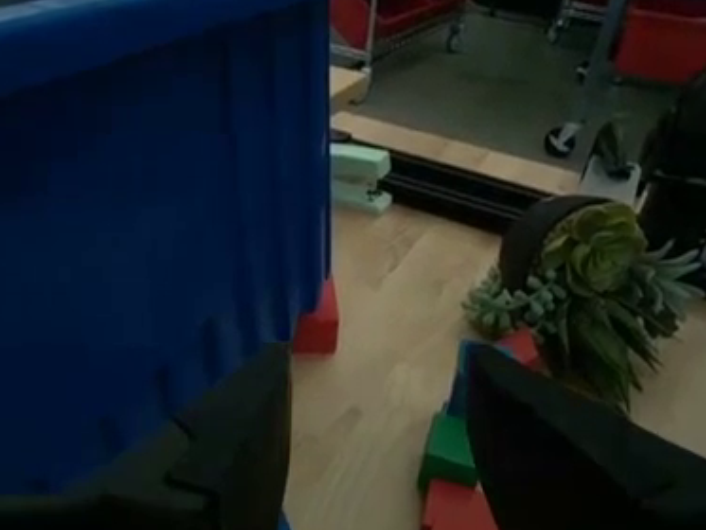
### Let me know the depth of the spot at pixel (23, 65).
[A] 7 centimetres
[B] 13 centimetres
[B] 13 centimetres

### For the log: distance between the spot at pixel (88, 282) and the spot at pixel (604, 460)?
[A] 4 centimetres
[B] 16 centimetres
[C] 10 centimetres
[D] 6 centimetres
[B] 16 centimetres

### How big is the depth gap between the spot at pixel (235, 2) and the spot at pixel (604, 460)?
[A] 61 centimetres
[B] 131 centimetres
[C] 28 centimetres
[D] 13 centimetres
[D] 13 centimetres

### Relative to the camera, is the spot at pixel (426, 55) farther off than the spot at pixel (27, 154)?
[A] No
[B] Yes
[B] Yes

### Give me the range from the camera to the spot at pixel (67, 341).
[A] 18 centimetres
[B] 10 centimetres
[C] 5 centimetres
[D] 33 centimetres
[A] 18 centimetres

